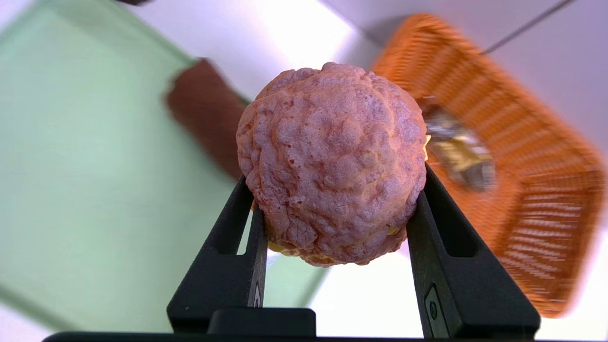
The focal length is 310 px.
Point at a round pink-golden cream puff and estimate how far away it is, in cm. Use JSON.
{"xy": [333, 161], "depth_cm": 8.2}
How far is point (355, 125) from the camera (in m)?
0.081
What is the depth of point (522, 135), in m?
0.349
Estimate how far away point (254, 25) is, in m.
0.353
